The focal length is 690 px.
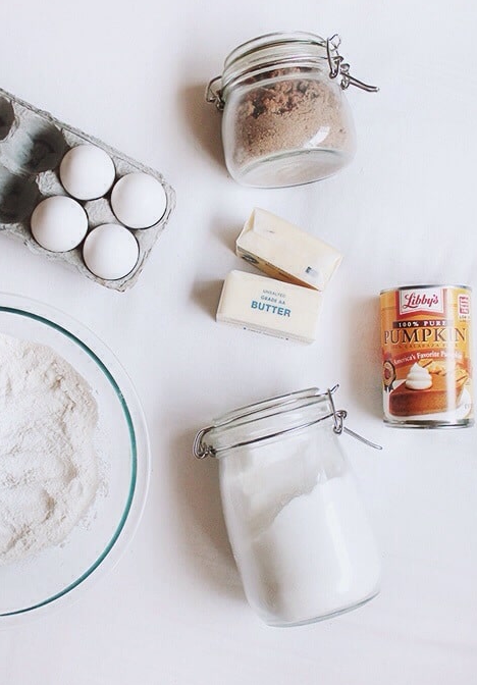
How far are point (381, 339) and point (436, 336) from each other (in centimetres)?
8

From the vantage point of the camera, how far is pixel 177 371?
0.78 meters

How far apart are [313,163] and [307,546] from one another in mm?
402

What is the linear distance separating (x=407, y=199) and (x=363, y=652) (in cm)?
53

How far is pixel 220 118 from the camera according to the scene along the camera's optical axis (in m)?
0.80

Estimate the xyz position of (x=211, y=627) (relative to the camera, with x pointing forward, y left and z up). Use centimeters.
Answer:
(79, 3, -32)

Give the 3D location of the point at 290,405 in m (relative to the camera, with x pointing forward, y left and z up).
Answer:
(0.69, -0.05, -0.06)

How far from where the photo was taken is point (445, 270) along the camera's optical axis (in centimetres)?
81

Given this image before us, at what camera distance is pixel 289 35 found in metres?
0.72

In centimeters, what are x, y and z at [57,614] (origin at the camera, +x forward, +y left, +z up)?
(77, 20, -30)

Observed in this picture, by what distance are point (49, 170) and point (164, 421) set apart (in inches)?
11.7

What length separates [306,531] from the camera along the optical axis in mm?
674

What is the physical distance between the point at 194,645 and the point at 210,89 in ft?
2.06

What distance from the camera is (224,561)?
784mm

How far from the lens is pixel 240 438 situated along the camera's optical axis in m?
0.69

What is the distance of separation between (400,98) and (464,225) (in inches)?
6.6

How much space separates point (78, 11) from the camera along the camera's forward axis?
78 centimetres

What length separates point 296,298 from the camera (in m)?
0.75
